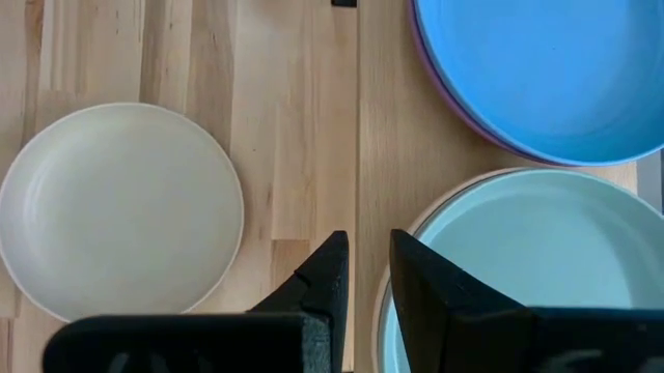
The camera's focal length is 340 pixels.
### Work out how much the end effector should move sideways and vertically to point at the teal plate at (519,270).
Right by 3.8 inches; down by 2.4 inches

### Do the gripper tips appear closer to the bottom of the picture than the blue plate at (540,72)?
Yes

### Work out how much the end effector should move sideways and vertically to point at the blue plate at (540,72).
Right by 4.5 inches; up by 2.0 inches

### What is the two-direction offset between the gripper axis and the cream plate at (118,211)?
Left by 8.5 inches; down by 2.9 inches

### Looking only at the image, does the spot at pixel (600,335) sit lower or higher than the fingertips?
Lower

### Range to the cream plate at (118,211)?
12.3 inches

